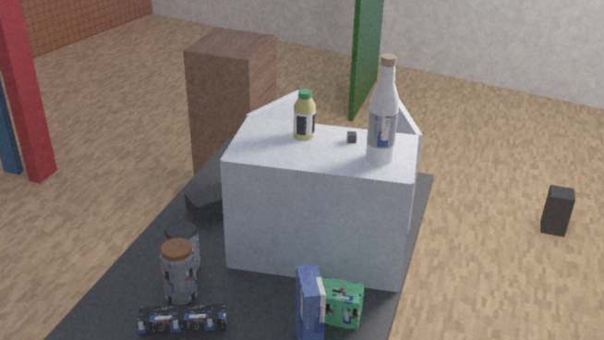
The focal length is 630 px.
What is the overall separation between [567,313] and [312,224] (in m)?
1.66

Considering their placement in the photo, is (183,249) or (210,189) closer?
(183,249)

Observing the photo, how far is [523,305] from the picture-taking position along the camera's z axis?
258.6 cm

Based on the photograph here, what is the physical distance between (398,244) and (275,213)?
0.904 feet

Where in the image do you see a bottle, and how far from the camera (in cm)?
(304,116), 138.5 cm

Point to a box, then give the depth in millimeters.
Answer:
(309,311), 1174 millimeters

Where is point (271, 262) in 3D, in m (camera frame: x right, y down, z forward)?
(-0.069, 0.215, 1.448)

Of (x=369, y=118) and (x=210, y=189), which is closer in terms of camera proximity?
(x=369, y=118)

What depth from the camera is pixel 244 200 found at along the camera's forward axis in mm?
1374

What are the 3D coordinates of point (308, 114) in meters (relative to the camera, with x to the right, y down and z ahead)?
(0.013, -0.123, 1.383)

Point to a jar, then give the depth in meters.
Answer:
(178, 271), 1.315 meters

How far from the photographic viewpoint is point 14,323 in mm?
2455

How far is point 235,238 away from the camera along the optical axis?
1.43 m

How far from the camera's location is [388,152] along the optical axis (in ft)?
4.33

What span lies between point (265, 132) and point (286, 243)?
0.850 ft

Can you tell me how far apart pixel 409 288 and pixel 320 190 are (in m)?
1.48

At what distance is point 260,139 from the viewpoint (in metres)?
1.42

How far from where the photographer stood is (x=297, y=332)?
1277mm

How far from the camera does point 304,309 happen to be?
116.8 centimetres

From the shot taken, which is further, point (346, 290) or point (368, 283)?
point (368, 283)
